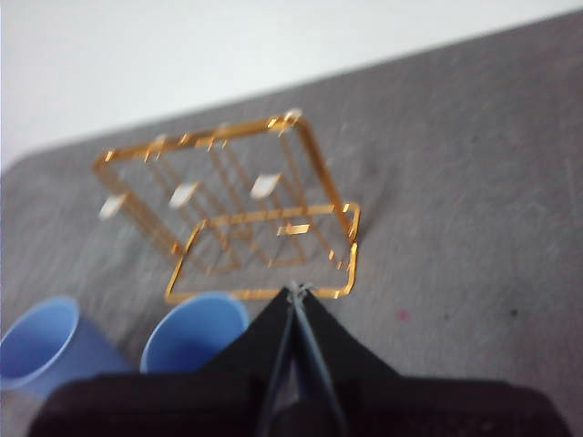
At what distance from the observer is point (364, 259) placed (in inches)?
16.72

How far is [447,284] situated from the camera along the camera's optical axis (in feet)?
1.22

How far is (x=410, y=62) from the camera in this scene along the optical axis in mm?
680

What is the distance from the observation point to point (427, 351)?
337 millimetres

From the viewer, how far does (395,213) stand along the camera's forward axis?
45.5cm

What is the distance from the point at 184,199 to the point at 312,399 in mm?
321

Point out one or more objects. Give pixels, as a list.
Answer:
- gold wire cup rack (241, 219)

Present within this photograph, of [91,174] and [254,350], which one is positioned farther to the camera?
[91,174]

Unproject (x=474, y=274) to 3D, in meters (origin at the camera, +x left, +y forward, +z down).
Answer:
(-0.158, 0.370, 0.052)

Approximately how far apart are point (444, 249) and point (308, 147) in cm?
16.8

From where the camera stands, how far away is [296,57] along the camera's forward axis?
75.0cm

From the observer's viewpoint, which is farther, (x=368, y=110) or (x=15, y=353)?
(x=368, y=110)

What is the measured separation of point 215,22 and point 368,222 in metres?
0.49

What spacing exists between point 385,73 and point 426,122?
0.18 m

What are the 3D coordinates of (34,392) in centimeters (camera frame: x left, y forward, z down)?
(21.7, 33.6, 14.4)

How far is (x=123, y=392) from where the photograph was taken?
54 mm

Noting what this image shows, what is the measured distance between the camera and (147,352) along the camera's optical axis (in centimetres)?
30.3

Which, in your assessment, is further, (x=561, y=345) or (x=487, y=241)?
(x=487, y=241)
